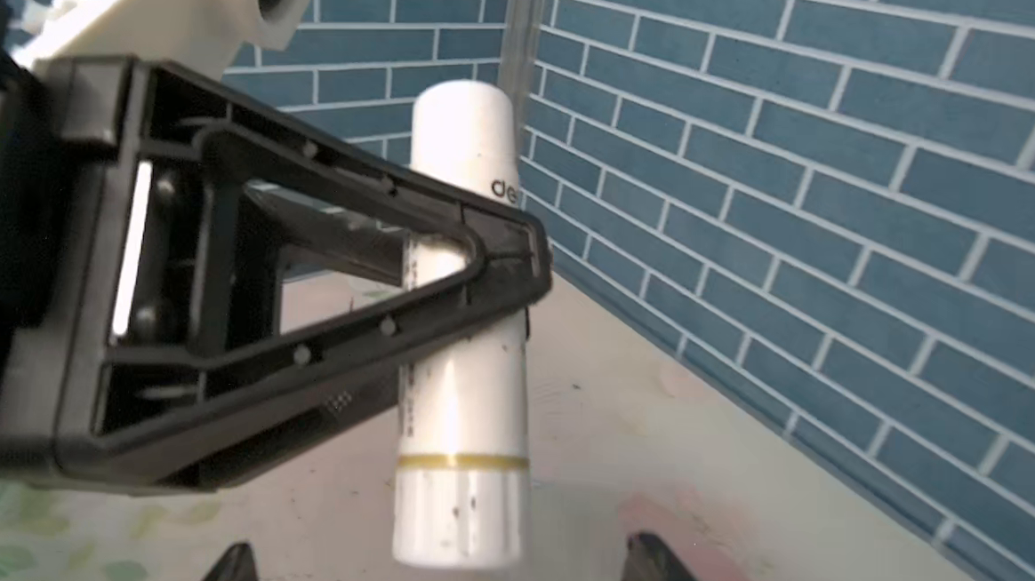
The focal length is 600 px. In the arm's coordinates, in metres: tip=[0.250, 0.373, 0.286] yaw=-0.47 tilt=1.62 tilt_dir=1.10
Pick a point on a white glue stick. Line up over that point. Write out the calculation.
White glue stick: pixel (461, 370)
Spot straight below the gripper: (425, 579)
Offset right in the picture ≈ 0.004 m
Offset up in the picture ≈ 0.023 m
Picture right, in the arm's axes = (cos(yaw), sin(yaw)) = (cos(-0.47), sin(-0.47)) = (0.892, -0.453)
Picture up, in the arm's axes = (-sin(yaw), cos(yaw)) = (0.453, 0.892)
Move = offset right * picture right + offset up * picture up = 0.004 * (0.892, -0.453) + 0.023 * (0.453, 0.892) = (0.014, 0.019) m
Goal = tip + move = (0.250, 0.373) + (0.014, 0.019) = (0.264, 0.392) m
Length of the move = sqrt(0.014^2 + 0.019^2) = 0.024 m
Lined up already (within 0.02 m)? 0.024 >= 0.02, so no
